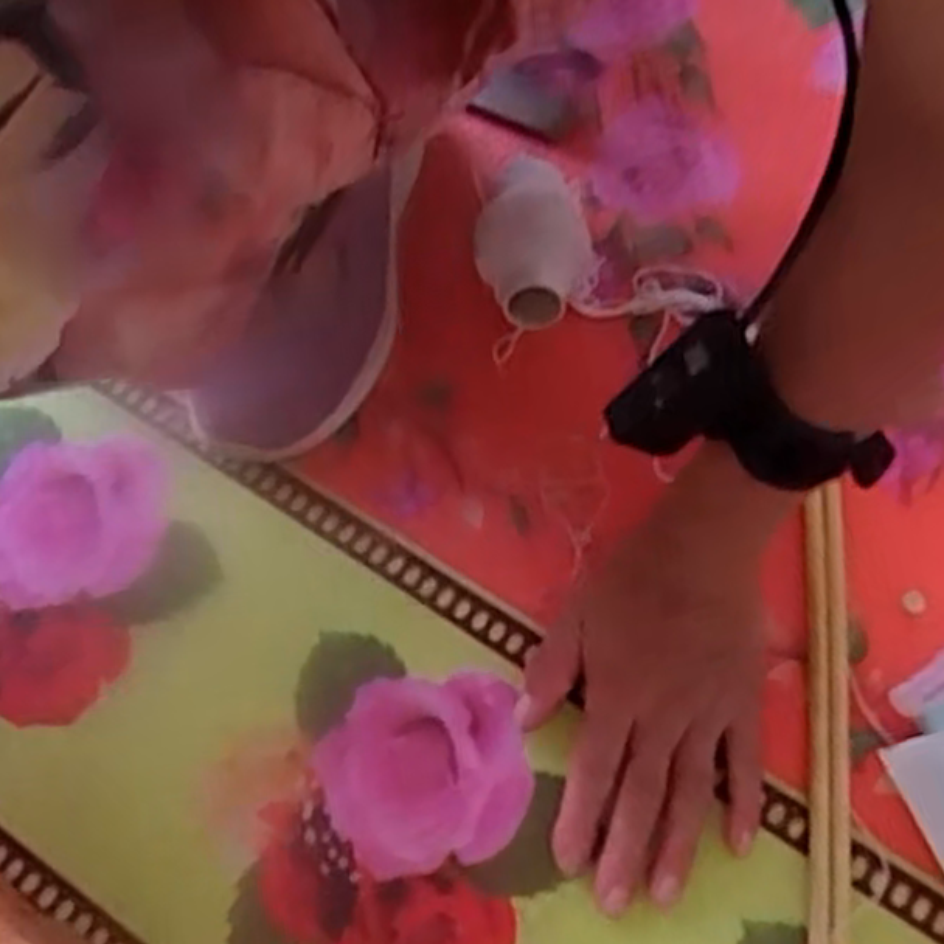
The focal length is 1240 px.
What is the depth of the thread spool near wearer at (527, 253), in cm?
67.7
